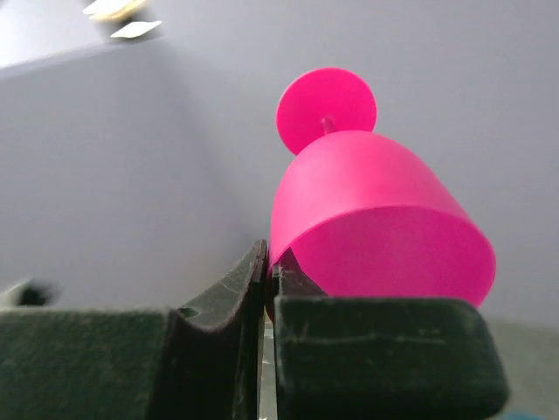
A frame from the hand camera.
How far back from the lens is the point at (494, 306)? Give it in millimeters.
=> It's about 803 mm away.
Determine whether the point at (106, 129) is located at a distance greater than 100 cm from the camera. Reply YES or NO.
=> NO.
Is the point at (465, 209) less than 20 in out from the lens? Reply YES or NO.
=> NO.
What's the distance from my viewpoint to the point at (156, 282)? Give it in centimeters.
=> That's 94.5 cm.
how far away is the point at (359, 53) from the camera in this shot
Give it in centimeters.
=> Depth: 63.4 cm.
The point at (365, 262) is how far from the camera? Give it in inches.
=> The depth is 6.6 in.
